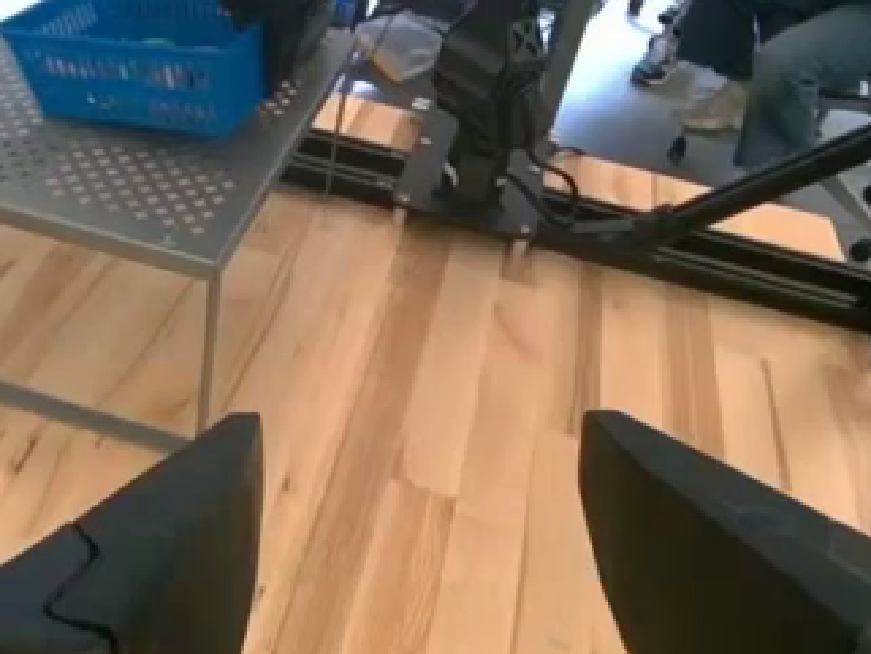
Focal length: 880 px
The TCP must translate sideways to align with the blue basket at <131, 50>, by 13.4 centimetres to the left.
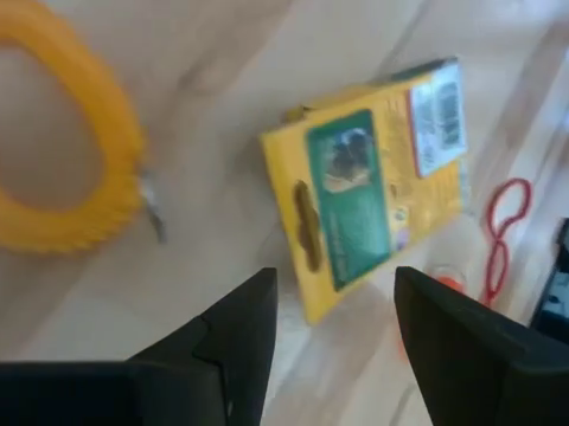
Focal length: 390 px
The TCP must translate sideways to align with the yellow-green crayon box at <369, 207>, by 1.4 centimetres to the right.
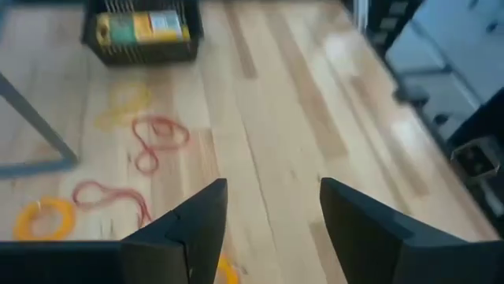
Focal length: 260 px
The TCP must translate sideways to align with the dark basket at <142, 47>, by 16.3 centimetres to the left.
